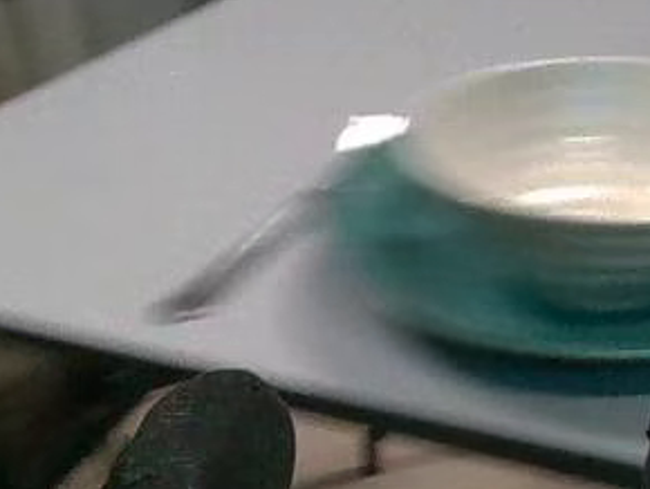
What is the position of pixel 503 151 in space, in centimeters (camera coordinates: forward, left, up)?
(35.9, -7.0, 3.6)

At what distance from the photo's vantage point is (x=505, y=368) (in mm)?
322

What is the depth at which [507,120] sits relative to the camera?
14.32 inches

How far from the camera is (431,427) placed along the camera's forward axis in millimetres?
308

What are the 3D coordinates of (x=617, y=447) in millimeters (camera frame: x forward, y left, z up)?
(281, -93, -65)

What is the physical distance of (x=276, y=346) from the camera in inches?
13.78

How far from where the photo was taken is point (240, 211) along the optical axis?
1.477 feet

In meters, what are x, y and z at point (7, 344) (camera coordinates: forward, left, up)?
(0.401, 0.136, -0.044)

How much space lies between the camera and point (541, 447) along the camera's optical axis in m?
0.29

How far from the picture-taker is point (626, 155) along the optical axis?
1.199ft

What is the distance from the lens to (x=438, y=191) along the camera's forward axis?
12.24 inches

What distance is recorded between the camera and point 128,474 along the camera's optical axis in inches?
2.69
